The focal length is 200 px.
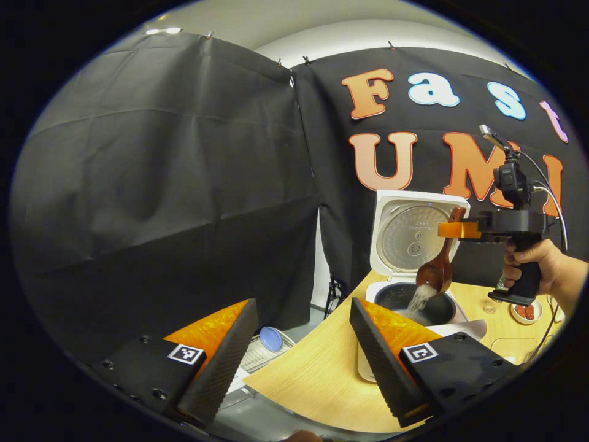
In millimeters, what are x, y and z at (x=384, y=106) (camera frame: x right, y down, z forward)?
(427, -630, 722)

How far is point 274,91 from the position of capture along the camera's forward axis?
2.800 feet

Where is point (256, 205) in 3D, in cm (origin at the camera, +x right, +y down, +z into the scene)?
(-14.0, -6.5, 70.5)

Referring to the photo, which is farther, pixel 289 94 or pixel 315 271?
pixel 315 271

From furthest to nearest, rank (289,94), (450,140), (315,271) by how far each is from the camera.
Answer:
(315,271) → (289,94) → (450,140)

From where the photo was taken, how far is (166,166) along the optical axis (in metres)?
0.422

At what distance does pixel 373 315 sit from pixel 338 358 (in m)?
0.416

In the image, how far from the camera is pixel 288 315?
122.7 cm

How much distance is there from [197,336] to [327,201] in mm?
1080

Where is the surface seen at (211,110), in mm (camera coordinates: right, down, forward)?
(-289, -435, 539)

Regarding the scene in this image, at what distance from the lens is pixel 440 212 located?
37.0cm

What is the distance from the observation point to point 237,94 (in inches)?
25.01

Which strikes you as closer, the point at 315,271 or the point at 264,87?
the point at 264,87

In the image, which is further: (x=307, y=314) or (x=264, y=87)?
(x=307, y=314)

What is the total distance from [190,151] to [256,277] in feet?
1.948

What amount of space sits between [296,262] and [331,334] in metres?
0.607

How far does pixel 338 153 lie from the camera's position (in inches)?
39.84

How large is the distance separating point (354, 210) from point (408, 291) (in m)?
0.657

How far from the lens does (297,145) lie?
979 millimetres

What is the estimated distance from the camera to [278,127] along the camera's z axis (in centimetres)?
84.7

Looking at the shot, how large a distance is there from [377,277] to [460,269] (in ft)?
1.363

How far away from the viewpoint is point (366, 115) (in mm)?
809

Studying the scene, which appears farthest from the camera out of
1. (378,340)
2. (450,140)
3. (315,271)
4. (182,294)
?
(315,271)
